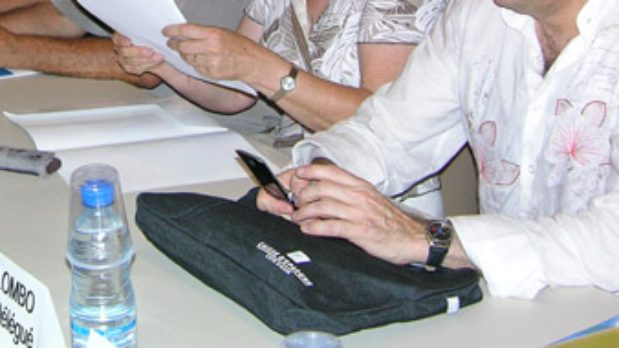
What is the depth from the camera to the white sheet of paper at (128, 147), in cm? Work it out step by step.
Opposite edges: (5, 114), (253, 147)
True size across the line of sight ≈ 38.0 cm
Size in the image = sqrt((253 - 5)^2 + (147 - 114)^2) = 250 px
Focal length ≈ 1250 px
Depth = focal length * true size / size in the image = 1250 * 38.0 / 250 = 190.0 cm
